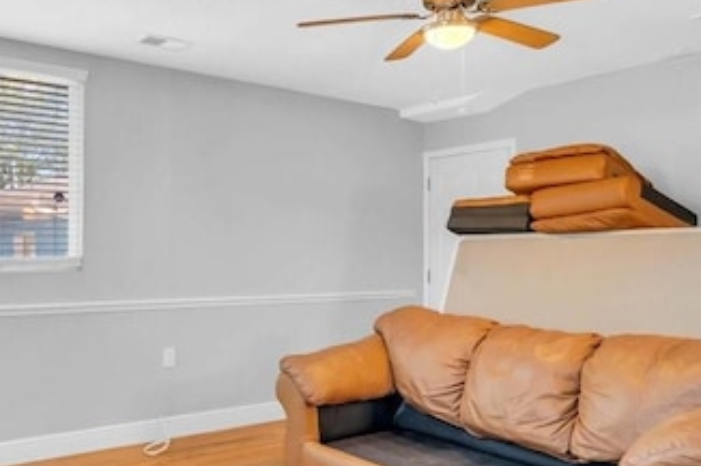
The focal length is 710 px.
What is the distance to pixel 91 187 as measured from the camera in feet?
13.1

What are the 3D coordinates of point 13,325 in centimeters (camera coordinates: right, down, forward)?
(-184, 50, 371)

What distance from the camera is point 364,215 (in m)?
5.48

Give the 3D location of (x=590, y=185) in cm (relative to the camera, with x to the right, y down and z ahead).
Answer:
(114, -22, 351)

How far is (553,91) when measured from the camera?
16.2 ft

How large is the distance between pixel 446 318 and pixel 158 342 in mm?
1842

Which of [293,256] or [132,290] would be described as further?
[293,256]

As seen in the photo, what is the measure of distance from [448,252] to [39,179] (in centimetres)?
319

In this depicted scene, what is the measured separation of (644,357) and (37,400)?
3.04 metres

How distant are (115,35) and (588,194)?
8.32 feet

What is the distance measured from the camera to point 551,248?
371 cm

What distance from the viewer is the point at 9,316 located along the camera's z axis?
145 inches

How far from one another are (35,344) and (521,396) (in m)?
2.58

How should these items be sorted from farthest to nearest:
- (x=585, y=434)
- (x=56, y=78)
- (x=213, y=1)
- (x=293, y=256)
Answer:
(x=293, y=256) → (x=56, y=78) → (x=213, y=1) → (x=585, y=434)

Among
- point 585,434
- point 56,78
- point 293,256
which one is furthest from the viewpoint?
point 293,256

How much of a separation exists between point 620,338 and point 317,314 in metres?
2.62

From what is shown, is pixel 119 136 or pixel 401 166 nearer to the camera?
pixel 119 136

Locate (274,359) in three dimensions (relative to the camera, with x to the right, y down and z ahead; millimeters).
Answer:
(-539, 885, 4877)

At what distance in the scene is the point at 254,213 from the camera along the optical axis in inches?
189

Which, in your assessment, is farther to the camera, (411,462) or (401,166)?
(401,166)

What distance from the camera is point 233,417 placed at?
4599mm

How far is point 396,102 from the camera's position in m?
5.41

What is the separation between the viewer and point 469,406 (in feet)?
10.1
